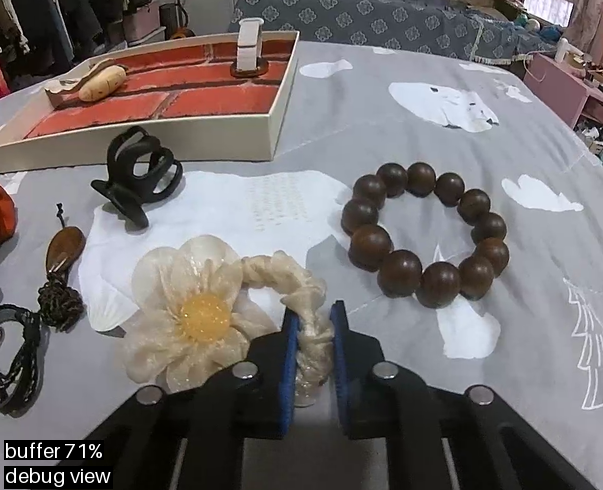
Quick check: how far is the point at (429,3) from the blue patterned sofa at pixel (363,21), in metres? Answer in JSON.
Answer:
{"result_m": 1.870}
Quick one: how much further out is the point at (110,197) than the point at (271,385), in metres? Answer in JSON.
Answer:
{"result_m": 0.077}
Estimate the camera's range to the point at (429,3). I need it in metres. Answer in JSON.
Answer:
{"result_m": 2.200}
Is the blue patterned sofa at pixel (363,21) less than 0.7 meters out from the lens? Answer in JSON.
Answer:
{"result": false}
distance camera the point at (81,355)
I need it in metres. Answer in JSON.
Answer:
{"result_m": 0.113}
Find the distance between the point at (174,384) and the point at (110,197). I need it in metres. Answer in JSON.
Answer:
{"result_m": 0.111}
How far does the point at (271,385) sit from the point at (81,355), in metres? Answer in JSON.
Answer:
{"result_m": 0.103}
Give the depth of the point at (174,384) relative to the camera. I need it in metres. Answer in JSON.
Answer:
{"result_m": 0.097}
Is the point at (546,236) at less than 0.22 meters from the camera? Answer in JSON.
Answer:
{"result": true}
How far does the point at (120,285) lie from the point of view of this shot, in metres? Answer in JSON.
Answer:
{"result_m": 0.139}
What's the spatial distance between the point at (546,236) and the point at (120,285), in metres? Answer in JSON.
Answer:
{"result_m": 0.244}
